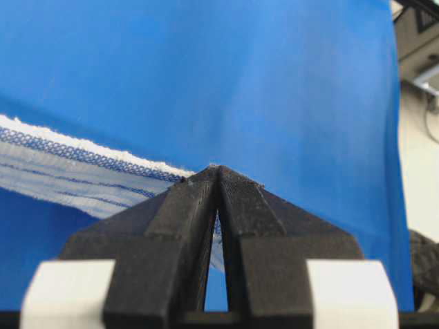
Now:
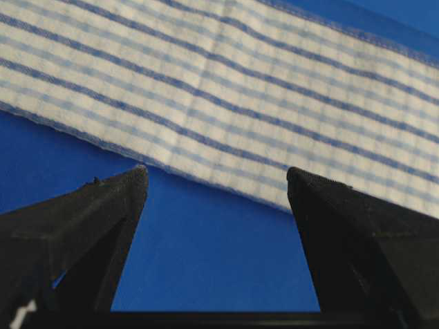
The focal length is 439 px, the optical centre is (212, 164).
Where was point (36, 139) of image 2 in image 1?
out of view
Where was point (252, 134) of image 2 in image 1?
out of view
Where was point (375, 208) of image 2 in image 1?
on the gripper
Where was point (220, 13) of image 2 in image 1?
out of view
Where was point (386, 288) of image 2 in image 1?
on the gripper
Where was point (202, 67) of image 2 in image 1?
out of view
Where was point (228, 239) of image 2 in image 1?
out of view
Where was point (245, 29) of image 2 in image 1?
out of view
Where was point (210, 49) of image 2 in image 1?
out of view
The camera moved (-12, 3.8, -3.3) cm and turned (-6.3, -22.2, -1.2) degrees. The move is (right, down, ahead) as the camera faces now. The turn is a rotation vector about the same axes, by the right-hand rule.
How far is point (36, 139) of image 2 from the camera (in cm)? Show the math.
Same point in image 1: out of view, so can't triangulate
Estimated depth ≈ 25.8 cm
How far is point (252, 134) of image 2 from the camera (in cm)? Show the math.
Same point in image 1: out of view, so can't triangulate
Estimated depth ≈ 26.7 cm
